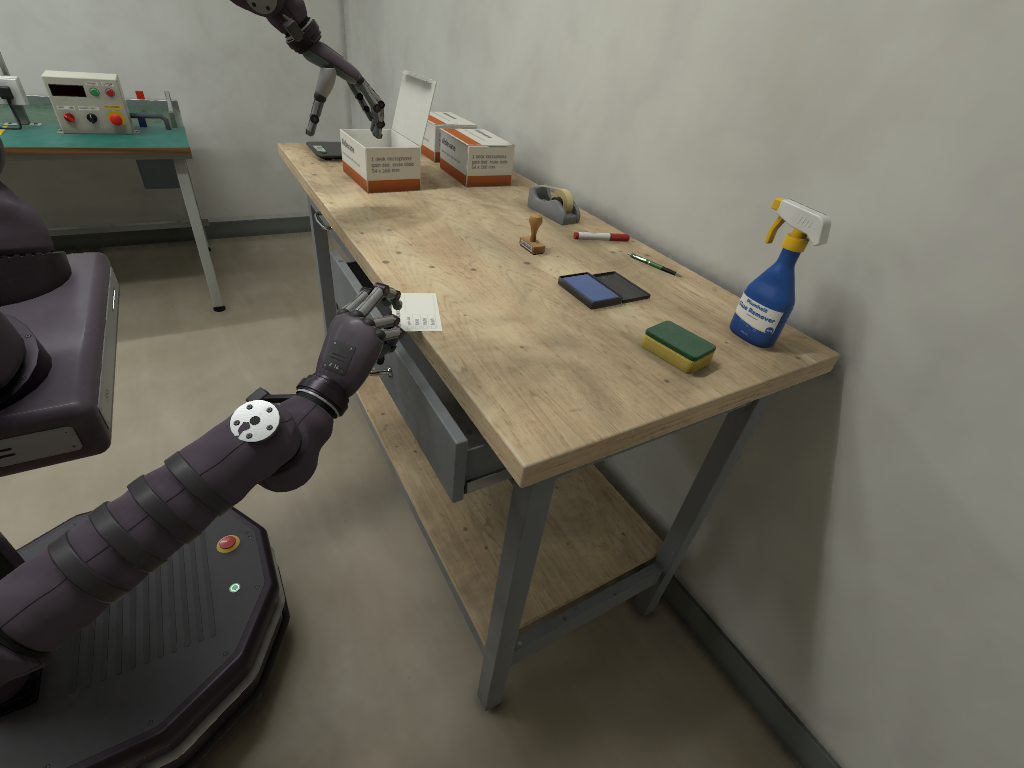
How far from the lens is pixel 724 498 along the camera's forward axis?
3.820 ft

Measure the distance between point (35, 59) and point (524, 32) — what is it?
241.3 cm

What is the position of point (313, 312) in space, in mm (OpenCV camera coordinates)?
(-997, -359, 2463)

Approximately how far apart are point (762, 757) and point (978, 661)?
571mm

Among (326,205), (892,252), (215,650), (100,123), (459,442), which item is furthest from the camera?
(100,123)

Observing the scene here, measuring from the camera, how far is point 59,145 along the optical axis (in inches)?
68.40

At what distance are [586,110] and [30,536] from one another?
6.247ft

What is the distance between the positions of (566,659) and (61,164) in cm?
327.0

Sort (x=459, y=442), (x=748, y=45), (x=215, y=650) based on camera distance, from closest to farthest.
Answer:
(x=459, y=442)
(x=748, y=45)
(x=215, y=650)

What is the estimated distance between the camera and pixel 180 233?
290.3 centimetres

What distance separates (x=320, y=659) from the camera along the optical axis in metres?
1.196

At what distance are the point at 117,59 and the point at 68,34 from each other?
0.588ft

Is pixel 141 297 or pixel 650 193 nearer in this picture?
pixel 650 193

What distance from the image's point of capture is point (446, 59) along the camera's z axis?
6.038ft

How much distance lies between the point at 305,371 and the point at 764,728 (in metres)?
1.949

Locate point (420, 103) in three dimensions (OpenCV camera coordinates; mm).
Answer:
(-231, -710, 1240)

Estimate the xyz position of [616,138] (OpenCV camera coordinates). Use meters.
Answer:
(0.256, -0.603, 1.203)

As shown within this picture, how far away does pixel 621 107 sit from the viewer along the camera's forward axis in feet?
3.831

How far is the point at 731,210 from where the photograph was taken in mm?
984

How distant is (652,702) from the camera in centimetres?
120.4

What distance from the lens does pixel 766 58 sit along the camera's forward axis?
2.828 ft

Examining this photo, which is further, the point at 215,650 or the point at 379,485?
the point at 379,485
